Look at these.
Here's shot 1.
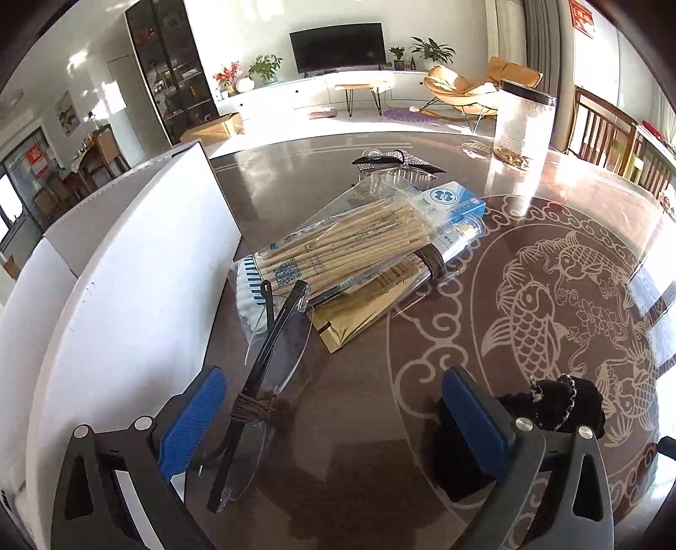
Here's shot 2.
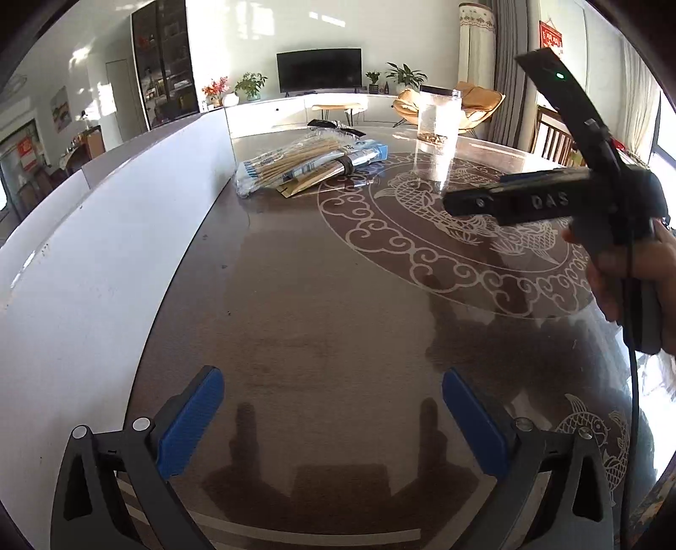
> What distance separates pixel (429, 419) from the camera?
10.9 cm
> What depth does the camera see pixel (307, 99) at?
210.1 cm
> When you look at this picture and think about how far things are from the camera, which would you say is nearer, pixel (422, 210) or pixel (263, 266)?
pixel (263, 266)
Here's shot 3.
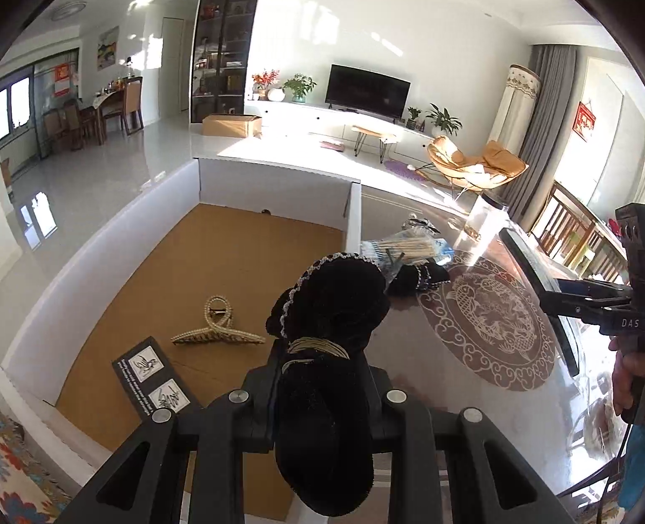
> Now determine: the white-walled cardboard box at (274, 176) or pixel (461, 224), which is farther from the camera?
pixel (461, 224)
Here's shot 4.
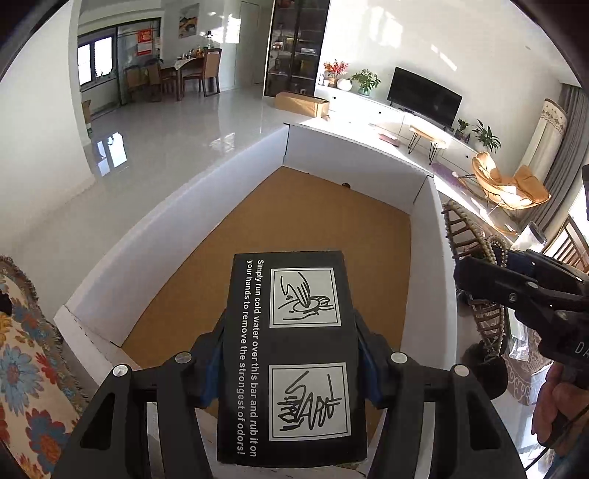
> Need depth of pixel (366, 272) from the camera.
27.2 cm
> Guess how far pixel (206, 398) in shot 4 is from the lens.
6.2 cm
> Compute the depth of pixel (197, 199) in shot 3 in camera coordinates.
44.3 cm
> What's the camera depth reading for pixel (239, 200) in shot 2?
26.2 cm
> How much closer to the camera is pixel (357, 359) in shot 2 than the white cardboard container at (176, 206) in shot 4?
8.0 cm
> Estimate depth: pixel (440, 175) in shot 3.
228.6 cm
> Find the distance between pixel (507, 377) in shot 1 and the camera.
12.1 cm
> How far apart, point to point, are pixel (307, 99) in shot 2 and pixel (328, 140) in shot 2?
258.4 cm
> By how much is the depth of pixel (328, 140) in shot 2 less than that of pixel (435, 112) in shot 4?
130.8 cm
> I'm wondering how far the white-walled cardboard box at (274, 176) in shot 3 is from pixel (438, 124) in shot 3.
276.7 cm
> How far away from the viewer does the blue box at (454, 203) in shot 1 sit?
16.4 cm
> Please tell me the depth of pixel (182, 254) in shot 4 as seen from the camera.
24.6 cm
